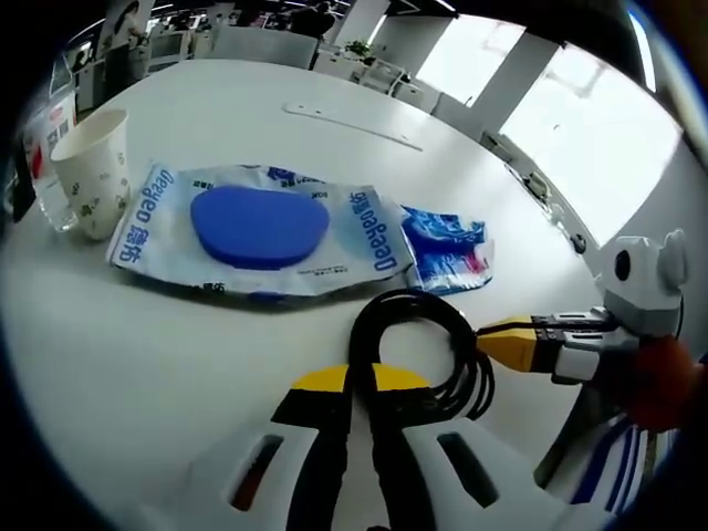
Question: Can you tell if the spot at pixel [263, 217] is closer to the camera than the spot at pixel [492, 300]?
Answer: Yes.

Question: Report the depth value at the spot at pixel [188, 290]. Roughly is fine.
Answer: Around 4 inches.

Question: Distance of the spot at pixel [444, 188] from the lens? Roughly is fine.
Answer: Around 14 inches.

